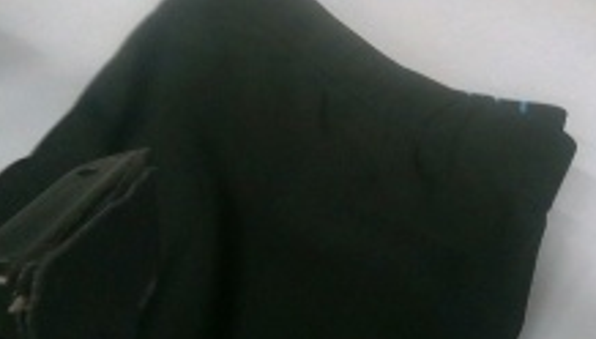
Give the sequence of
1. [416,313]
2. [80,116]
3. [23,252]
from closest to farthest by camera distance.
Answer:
[23,252], [416,313], [80,116]

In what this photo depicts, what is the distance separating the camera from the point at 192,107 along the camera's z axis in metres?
0.229

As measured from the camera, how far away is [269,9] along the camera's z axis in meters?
0.245

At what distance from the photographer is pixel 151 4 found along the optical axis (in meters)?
0.276

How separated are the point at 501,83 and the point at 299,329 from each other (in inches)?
5.08

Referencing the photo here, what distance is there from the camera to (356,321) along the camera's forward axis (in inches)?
7.07

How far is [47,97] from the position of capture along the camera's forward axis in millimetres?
247

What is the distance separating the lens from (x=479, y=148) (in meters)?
0.202

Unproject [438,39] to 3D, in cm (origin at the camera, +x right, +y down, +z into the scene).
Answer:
(6.1, -5.6, 25.2)

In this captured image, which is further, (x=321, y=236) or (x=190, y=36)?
(x=190, y=36)

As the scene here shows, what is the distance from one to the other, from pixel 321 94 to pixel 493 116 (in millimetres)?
64

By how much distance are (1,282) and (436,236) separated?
150mm

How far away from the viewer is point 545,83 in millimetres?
234

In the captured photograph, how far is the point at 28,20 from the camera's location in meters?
0.274

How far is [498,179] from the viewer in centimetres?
19.5

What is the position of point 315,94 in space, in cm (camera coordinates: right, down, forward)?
(0.7, -2.9, 22.6)

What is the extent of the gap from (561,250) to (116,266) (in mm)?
158

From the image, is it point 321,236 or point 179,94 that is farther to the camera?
point 179,94

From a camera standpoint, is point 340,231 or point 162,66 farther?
point 162,66

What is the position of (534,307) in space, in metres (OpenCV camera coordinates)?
(0.073, 0.043, 0.180)

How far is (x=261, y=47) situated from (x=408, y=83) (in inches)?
2.47

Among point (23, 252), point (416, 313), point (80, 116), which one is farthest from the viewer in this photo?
point (80, 116)

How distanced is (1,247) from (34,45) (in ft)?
0.731
